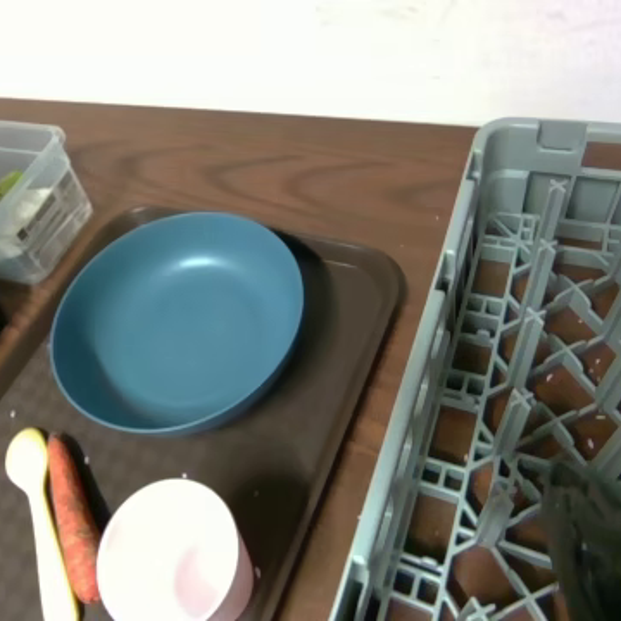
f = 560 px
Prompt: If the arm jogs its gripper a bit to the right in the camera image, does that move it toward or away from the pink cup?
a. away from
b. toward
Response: a

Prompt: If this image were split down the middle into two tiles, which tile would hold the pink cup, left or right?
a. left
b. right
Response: a

